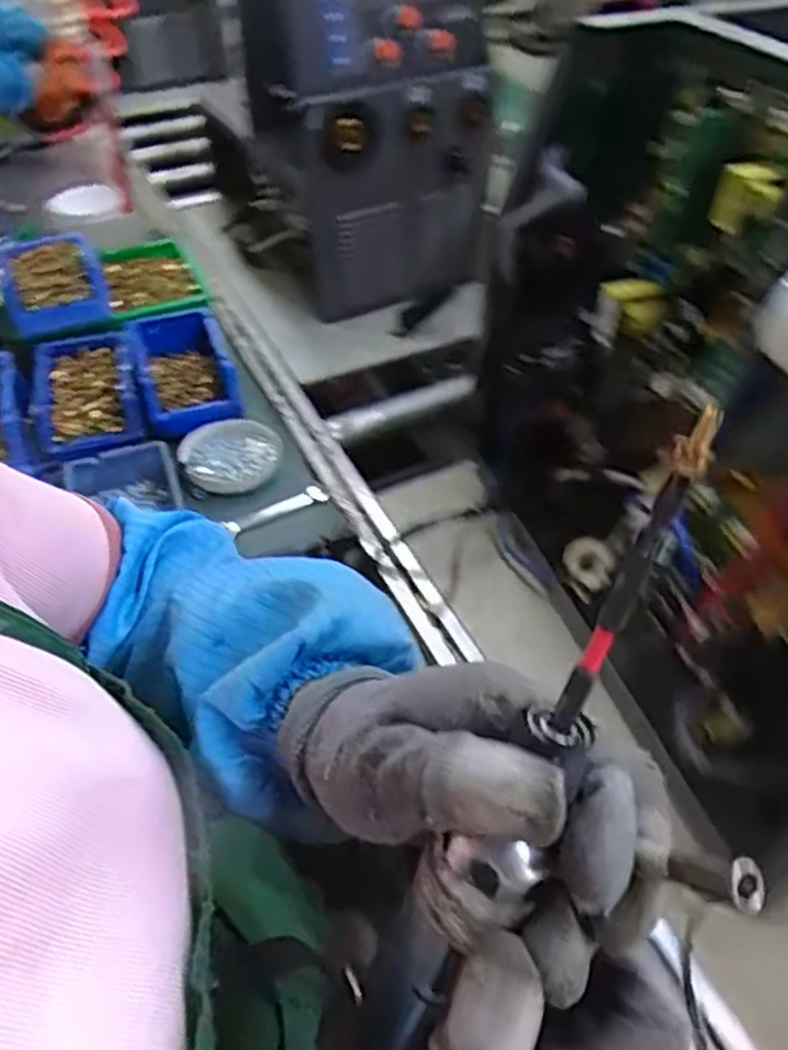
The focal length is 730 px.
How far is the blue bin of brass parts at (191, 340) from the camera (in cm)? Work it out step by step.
Opposite edges: (154, 317), (180, 439)
Real size: about 14.5 cm
Size in the image = sqrt((180 - 154)^2 + (439 - 317)^2) = 125 px
Distance from the camera = focal length * real size / size in the image = 730 * 14.5 / 125 = 84.7 cm
